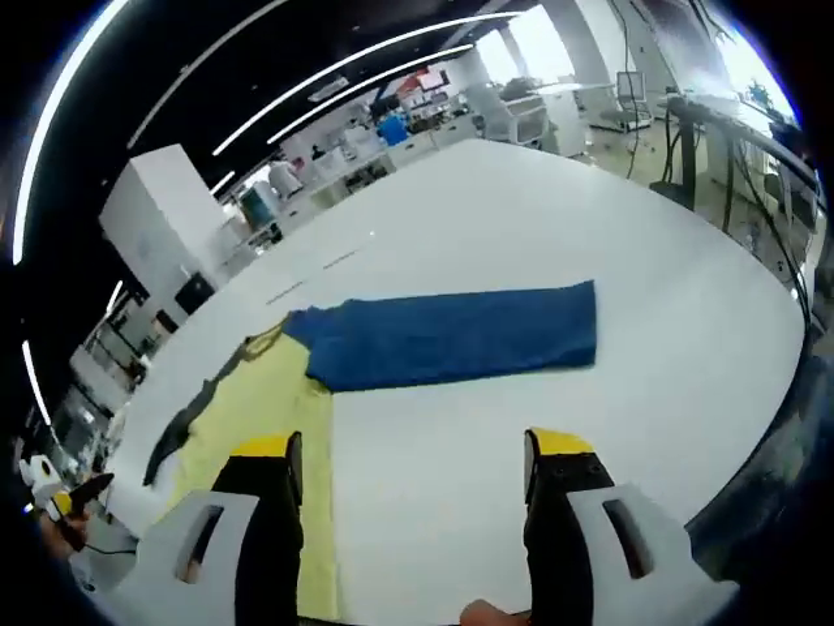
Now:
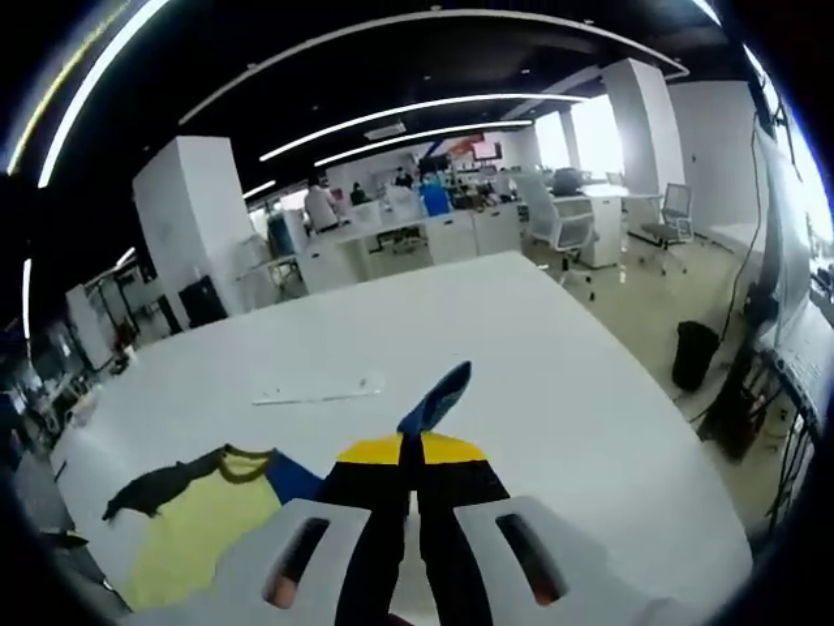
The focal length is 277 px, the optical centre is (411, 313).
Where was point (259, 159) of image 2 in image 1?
[214, 154]
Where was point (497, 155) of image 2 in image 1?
[444, 82]
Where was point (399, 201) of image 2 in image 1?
[359, 141]
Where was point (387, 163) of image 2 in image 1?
[339, 120]
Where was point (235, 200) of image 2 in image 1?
[203, 195]
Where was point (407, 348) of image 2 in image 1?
[388, 214]
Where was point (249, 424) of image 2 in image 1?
[265, 317]
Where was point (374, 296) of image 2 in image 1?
[354, 203]
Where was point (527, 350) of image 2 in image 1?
[486, 179]
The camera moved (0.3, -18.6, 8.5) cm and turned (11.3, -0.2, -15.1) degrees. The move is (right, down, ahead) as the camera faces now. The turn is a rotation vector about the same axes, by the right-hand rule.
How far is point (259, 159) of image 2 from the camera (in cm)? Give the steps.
Same point in image 1: (214, 154)
Lens distortion: too large to triangulate
Estimated depth ≈ 415.3 cm
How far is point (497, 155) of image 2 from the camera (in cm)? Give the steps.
Same point in image 1: (444, 82)
Lens distortion: too large to triangulate
Estimated depth ≈ 426.6 cm
